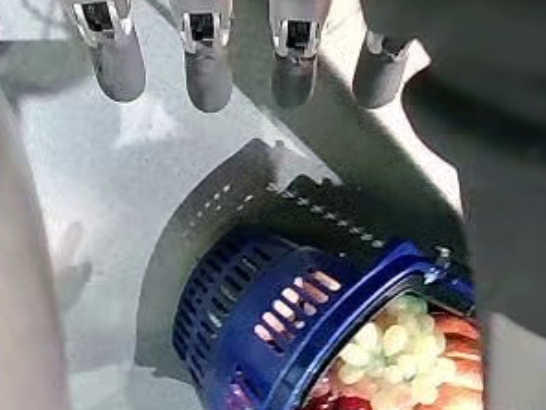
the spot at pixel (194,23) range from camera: 0.16 m.
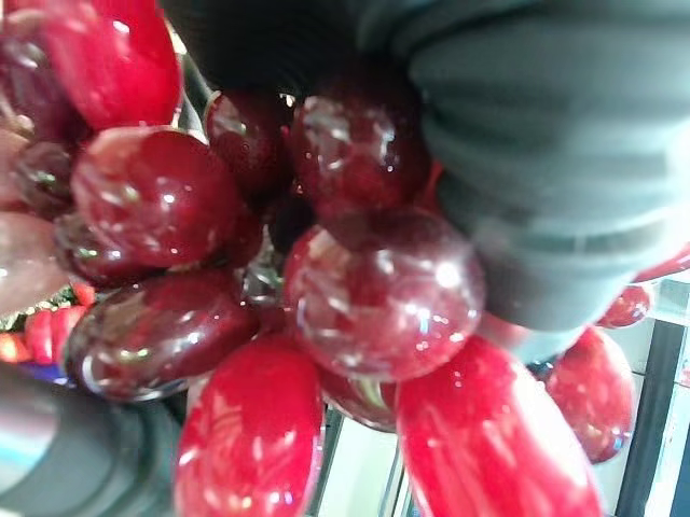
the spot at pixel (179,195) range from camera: 0.06 m.
